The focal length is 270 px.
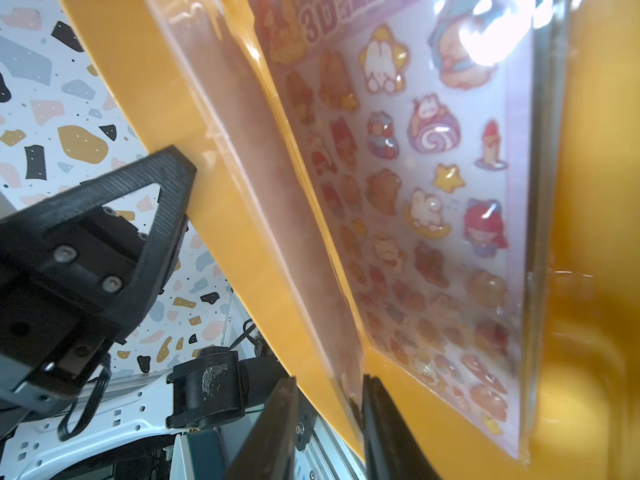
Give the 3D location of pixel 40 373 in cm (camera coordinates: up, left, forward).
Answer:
(-4.9, 11.0, 11.0)

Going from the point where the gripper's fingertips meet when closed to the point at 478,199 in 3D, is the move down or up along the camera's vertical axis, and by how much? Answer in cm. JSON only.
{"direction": "up", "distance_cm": 6.2}

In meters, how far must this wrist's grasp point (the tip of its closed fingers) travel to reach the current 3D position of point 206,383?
0.313

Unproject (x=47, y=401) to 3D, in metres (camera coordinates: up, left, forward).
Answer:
(-0.060, 0.108, 0.111)

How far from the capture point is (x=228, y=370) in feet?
1.194

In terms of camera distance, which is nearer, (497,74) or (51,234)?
(497,74)

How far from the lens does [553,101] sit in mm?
59

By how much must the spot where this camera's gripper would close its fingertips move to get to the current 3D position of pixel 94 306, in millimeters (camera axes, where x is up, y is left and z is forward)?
(23, 105, 29)

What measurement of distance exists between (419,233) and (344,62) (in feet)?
0.211

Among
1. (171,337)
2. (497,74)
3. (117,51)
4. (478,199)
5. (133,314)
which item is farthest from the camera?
(171,337)

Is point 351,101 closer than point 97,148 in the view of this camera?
Yes

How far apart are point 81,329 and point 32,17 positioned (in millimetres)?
540

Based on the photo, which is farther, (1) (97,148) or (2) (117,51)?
(1) (97,148)

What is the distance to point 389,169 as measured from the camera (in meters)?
0.101

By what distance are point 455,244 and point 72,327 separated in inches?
6.52

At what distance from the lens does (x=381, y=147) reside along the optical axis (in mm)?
98

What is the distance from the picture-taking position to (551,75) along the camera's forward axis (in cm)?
5.7

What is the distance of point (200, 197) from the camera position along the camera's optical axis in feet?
0.438

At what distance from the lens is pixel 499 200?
76 millimetres

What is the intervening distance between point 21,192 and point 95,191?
1.768ft

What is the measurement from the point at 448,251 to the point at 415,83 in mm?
57

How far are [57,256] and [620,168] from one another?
0.186 metres

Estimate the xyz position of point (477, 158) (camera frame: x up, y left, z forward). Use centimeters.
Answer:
(2.2, -4.5, 7.4)

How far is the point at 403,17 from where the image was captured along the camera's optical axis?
6.9 cm

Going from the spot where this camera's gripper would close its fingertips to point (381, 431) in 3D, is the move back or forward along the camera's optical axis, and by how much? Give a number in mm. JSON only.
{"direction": "back", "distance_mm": 27}

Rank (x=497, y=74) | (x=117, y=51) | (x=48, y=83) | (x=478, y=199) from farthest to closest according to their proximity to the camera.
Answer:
(x=48, y=83), (x=117, y=51), (x=478, y=199), (x=497, y=74)

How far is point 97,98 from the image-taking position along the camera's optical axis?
1.545 feet
